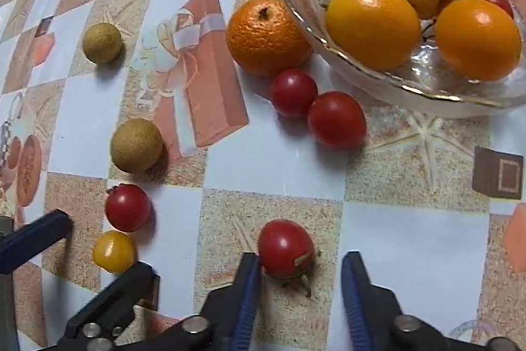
Is the 10 mm opening of the gripper wide enough for the lone red tomato at (285, 247)? Answer yes or no.
=> No
Which way in the image, up or down, should the robot move the mandarin to put it at the lone red tomato at (285, 247)?
=> down
